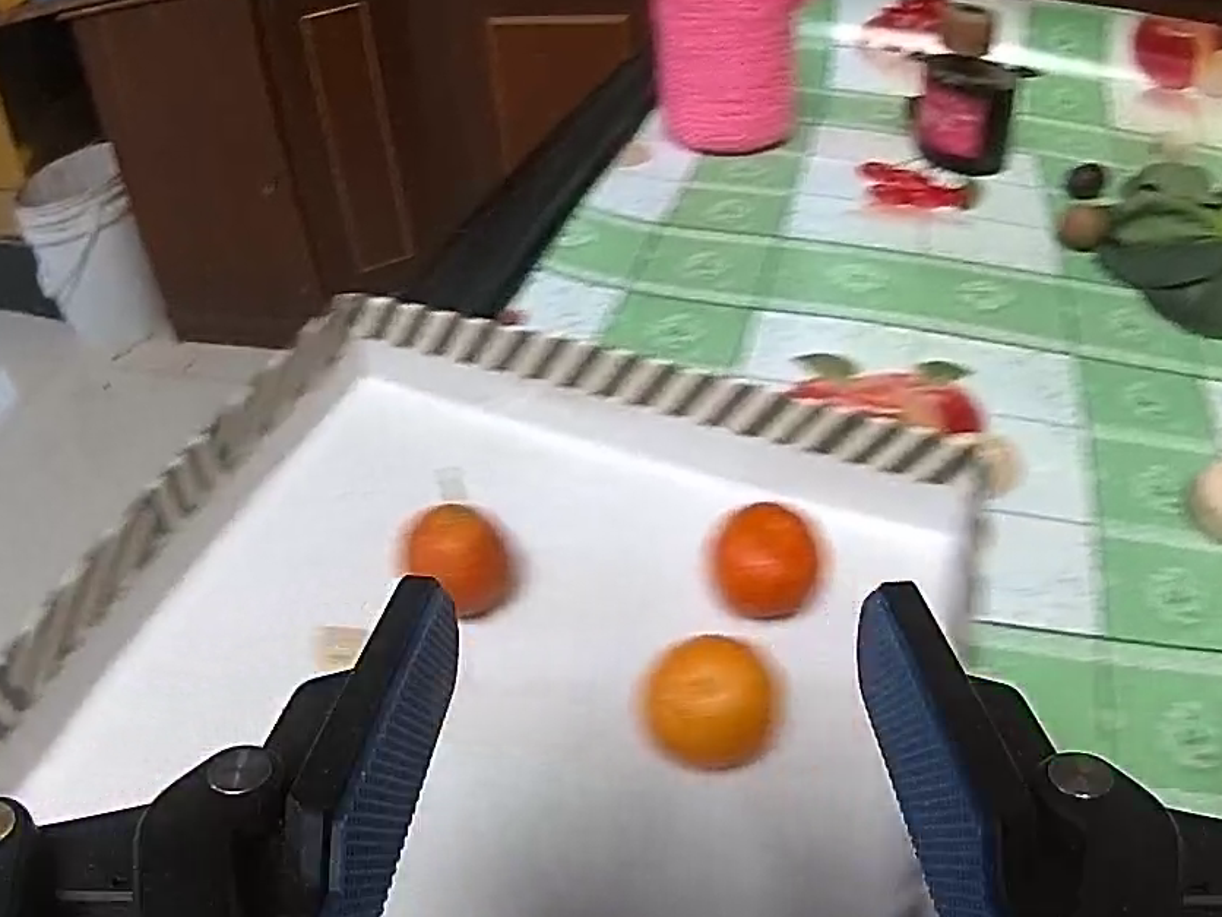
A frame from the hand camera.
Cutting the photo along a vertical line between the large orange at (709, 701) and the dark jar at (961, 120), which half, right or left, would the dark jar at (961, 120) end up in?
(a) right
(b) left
(a)
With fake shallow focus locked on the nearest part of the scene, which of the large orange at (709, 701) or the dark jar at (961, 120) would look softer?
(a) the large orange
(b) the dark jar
(b)
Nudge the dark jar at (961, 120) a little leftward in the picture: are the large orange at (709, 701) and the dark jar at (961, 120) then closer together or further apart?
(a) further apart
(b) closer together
(b)
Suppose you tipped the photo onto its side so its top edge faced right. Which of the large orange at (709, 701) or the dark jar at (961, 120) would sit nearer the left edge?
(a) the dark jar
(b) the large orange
(b)
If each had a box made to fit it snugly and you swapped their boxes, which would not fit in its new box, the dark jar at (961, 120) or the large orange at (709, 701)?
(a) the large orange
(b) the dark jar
(b)
